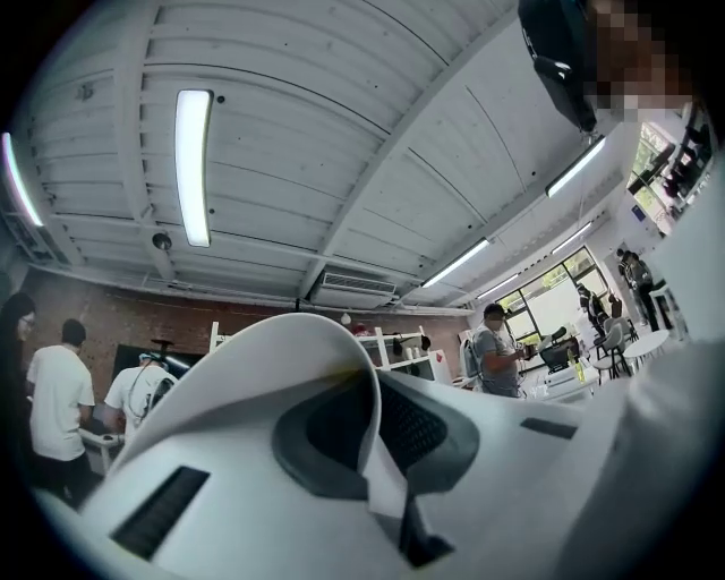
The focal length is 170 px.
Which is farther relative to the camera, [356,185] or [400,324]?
[400,324]

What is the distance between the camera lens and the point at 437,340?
4.090 m

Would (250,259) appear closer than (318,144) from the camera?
No

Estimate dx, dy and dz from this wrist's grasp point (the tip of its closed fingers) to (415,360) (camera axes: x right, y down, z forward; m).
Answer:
(0.725, 1.084, 2.389)

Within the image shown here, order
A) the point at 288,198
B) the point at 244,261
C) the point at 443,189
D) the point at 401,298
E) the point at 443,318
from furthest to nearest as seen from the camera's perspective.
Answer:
the point at 443,318, the point at 401,298, the point at 244,261, the point at 443,189, the point at 288,198

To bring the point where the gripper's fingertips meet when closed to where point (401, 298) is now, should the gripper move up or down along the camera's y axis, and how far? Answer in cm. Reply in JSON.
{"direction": "down", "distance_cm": 15.8}

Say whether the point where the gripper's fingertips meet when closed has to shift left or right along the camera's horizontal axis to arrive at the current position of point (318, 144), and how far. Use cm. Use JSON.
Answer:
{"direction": "left", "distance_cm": 39.0}

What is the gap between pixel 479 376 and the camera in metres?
1.374

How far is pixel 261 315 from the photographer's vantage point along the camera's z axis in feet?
7.291

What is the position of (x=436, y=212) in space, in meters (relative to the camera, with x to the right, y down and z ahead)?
(0.836, -0.926, 1.906)

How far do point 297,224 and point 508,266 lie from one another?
4288mm

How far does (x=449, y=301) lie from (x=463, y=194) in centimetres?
330.3

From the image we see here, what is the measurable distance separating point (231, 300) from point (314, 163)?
206.5cm

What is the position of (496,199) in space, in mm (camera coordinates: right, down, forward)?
(1694, -1166, 1793)

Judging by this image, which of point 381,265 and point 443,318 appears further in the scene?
point 443,318

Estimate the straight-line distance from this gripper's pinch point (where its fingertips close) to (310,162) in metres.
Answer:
1.599

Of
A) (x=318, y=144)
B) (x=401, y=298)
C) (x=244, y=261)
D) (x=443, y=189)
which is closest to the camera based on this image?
(x=318, y=144)

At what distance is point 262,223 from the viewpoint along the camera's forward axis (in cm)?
155.9

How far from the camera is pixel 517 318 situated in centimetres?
428.6

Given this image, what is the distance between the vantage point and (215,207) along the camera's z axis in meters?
1.228

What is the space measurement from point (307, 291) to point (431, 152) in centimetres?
235.8

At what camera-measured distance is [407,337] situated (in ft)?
8.913

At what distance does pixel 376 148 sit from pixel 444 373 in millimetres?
3380

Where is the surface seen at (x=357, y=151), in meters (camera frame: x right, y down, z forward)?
(-0.088, -1.125, 1.180)

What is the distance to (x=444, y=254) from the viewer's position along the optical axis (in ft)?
8.939

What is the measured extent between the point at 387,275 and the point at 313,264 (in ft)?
4.349

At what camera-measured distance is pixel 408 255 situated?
257.3 cm
